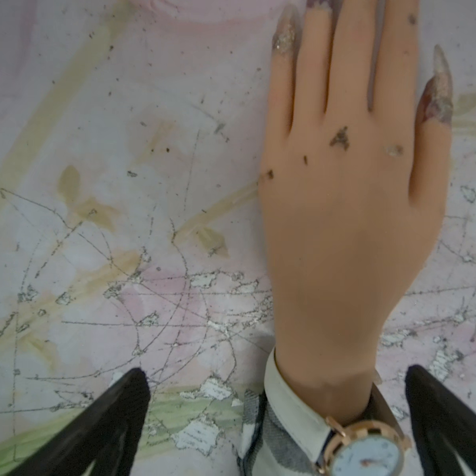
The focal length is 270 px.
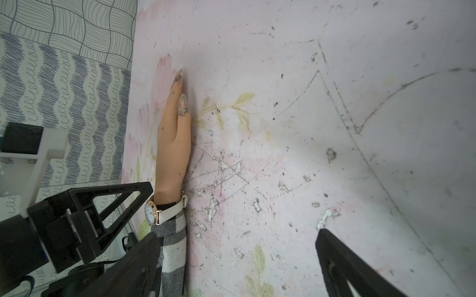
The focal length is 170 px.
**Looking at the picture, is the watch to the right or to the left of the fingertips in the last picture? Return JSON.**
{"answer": "left"}

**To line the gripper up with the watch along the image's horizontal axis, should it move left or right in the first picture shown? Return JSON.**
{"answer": "right"}

